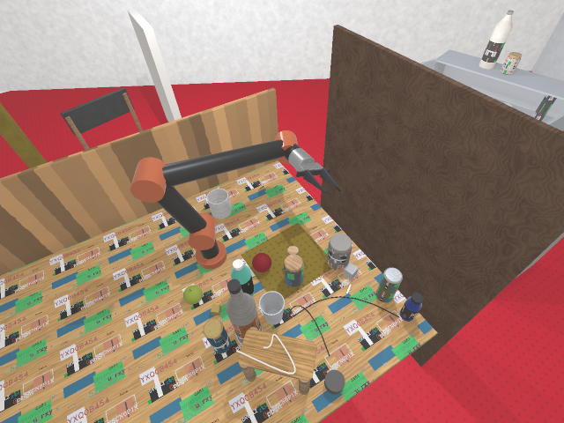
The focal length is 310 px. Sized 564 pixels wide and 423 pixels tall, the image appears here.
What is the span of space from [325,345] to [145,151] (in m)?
0.869

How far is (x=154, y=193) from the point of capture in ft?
2.657

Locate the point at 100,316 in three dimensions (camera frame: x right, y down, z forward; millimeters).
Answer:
(-577, 336, 1000)

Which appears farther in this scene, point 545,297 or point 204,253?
point 545,297

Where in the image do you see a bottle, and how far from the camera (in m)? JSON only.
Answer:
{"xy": [241, 310], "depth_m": 0.769}

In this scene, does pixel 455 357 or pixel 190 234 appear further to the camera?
pixel 455 357

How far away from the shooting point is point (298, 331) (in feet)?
3.092

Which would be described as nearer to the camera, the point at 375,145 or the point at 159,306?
the point at 159,306

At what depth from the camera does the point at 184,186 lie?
1283 millimetres

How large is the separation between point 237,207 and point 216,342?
0.577 m

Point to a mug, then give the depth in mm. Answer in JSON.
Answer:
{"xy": [220, 208], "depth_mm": 1202}

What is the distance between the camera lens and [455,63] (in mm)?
2059

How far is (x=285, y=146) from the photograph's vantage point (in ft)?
3.509

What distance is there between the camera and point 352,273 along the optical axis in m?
1.024

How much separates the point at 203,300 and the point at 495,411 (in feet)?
5.134

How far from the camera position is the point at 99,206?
1141mm

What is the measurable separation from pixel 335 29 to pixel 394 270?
908 mm

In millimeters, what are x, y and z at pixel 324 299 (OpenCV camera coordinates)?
(137, 280, 1003)

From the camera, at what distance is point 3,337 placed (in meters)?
0.970
